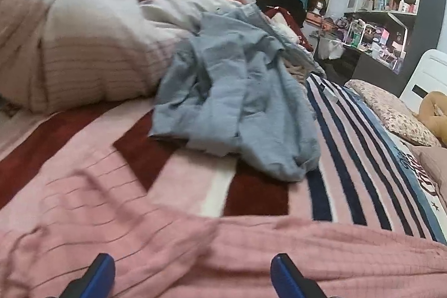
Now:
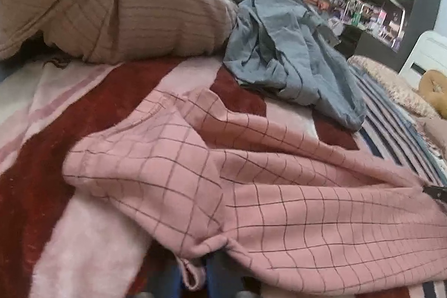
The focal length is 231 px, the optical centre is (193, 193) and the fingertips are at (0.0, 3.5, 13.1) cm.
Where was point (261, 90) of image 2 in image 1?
[173, 140]
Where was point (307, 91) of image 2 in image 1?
[217, 142]
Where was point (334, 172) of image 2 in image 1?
[192, 264]
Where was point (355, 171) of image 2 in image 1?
[217, 266]
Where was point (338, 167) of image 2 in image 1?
[201, 257]
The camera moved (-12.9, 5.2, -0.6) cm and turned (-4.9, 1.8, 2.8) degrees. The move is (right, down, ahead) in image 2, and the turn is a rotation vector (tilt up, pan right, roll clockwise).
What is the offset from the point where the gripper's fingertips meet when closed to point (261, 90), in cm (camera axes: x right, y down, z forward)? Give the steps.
Same point in image 1: (173, 140)
Lens distortion: too large to triangulate
Depth ≈ 27.6 cm
Right of the camera ≈ 9.0 cm
Down from the camera ≈ -13.8 cm
From the fingertips = (right, down, depth) − fingertips = (9.0, -13.8, 27.6) − (0.0, 3.5, 13.1) = (9.0, -17.3, 14.5) cm
Between the fingers? no
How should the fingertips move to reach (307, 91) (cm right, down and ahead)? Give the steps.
Same point in image 1: (217, 142)
Lens distortion: too large to triangulate
Depth ≈ 25.0 cm
Right of the camera ≈ 14.7 cm
Down from the camera ≈ -13.1 cm
From the fingertips = (right, down, depth) − fingertips = (14.7, -13.1, 25.0) − (0.0, 3.5, 13.1) = (14.7, -16.6, 11.9) cm
Between the fingers? no
